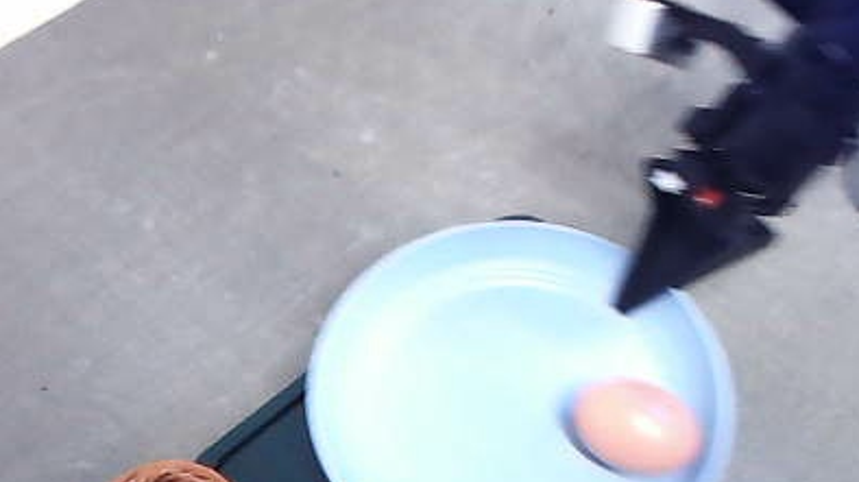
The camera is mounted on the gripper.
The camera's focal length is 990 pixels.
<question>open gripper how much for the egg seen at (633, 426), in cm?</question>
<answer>6.5</answer>
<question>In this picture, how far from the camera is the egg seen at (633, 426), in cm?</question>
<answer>49.8</answer>
